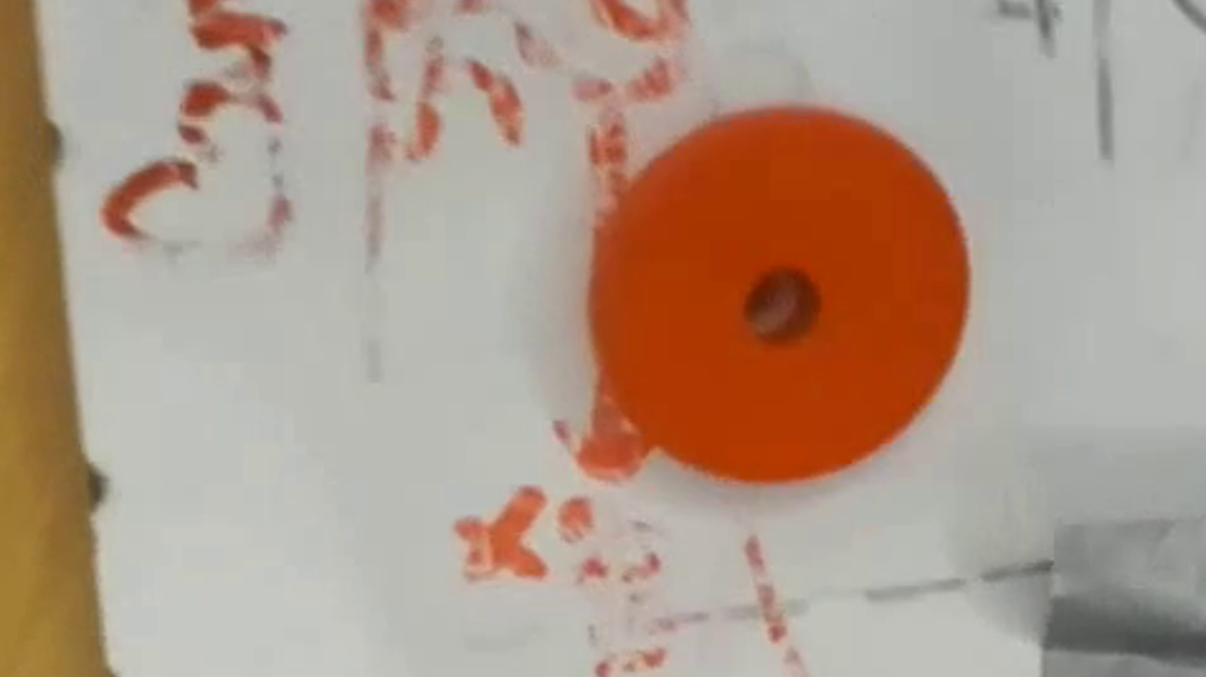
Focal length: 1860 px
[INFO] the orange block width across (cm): 3.8
